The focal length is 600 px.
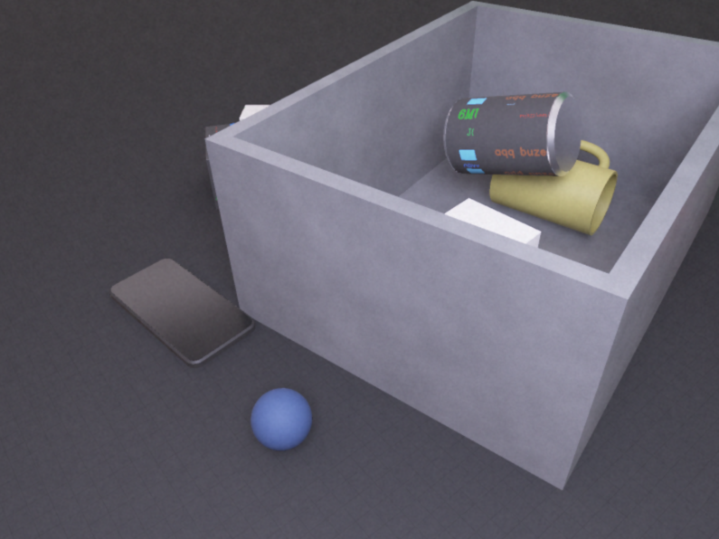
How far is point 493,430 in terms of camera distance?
16.19 inches

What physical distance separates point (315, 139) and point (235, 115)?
1.263 ft

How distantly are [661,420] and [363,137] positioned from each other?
0.347 m

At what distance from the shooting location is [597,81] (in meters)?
0.630

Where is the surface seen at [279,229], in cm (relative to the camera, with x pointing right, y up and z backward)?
(-5.8, 2.9, -43.8)

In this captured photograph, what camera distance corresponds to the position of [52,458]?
42.9 centimetres

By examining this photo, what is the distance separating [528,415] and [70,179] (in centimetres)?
60.9

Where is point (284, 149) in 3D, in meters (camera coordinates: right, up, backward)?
(-0.061, 0.097, -0.489)

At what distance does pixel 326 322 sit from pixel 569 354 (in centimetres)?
19.4

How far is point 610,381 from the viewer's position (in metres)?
0.390

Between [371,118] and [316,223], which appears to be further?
[371,118]

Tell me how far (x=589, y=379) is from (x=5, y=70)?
1069mm

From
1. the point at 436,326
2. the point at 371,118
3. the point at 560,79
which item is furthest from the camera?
the point at 560,79

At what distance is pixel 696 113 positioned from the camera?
58.9 centimetres

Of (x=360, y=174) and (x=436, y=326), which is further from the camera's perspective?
(x=360, y=174)

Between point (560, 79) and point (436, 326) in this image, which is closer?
point (436, 326)

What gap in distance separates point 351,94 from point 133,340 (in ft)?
0.937

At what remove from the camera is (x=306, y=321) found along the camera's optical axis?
483 mm

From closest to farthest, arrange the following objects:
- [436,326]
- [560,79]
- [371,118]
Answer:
[436,326] < [371,118] < [560,79]

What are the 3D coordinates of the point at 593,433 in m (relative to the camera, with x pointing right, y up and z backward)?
(0.168, -0.118, -0.433)

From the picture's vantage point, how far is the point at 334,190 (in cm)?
37.9

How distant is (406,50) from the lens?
58.1cm

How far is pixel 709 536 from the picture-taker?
37.4cm
